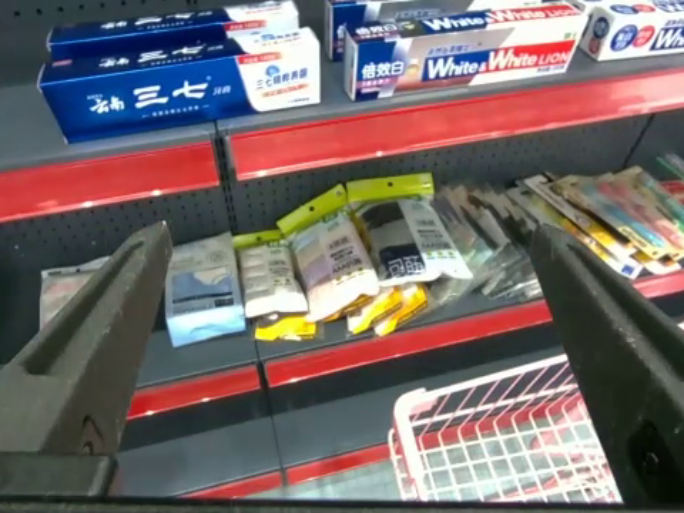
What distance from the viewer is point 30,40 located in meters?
0.521

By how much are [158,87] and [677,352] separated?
39.2 centimetres

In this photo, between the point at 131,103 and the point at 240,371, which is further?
the point at 240,371

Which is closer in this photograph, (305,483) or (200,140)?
(200,140)

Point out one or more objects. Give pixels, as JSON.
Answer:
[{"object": "white wire cart", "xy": [499, 428]}]

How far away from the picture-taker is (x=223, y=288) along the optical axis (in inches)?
29.16

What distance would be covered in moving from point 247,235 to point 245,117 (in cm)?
43.3

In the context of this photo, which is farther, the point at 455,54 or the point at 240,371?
the point at 240,371

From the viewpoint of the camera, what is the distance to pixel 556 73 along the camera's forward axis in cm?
47.8

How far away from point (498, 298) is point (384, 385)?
40.6cm

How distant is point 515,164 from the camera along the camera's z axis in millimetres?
940

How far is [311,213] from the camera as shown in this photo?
82.3 cm

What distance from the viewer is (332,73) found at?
46.9 centimetres

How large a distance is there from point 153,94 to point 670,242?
2.847ft

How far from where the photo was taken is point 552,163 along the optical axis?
0.963 m

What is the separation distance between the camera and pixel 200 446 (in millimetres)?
980

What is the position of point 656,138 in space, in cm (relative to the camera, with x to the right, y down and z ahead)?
(63.2, -23.8, 99.8)

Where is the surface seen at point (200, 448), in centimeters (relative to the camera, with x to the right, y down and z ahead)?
(-30.7, 41.1, 98.0)
